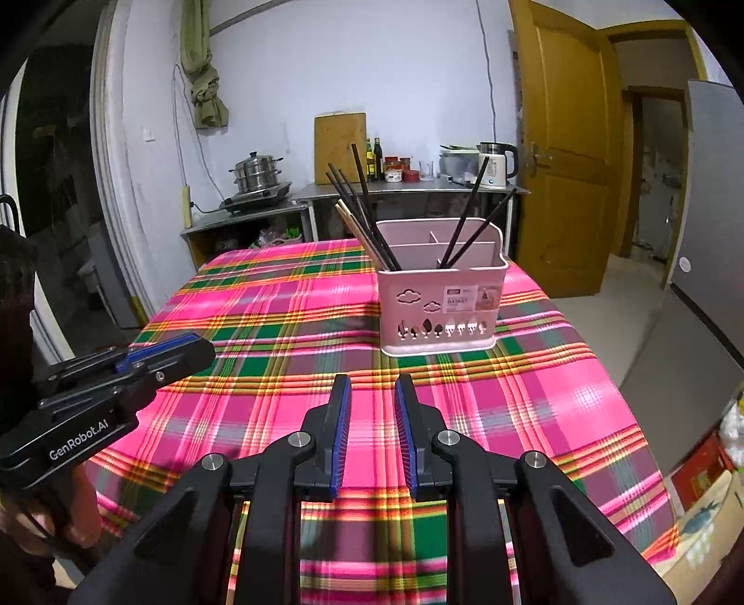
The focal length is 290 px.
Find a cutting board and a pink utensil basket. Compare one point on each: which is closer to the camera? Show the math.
Cutting board: pixel (337, 131), depth ≈ 142.9 cm
Pink utensil basket: pixel (432, 309), depth ≈ 31.4 cm
Depths: 31.4 < 142.9
Answer: pink utensil basket
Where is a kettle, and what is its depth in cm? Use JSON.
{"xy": [497, 175], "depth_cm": 117.5}
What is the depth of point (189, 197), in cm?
124.0
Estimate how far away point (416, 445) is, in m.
0.077
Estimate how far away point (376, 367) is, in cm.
32.9
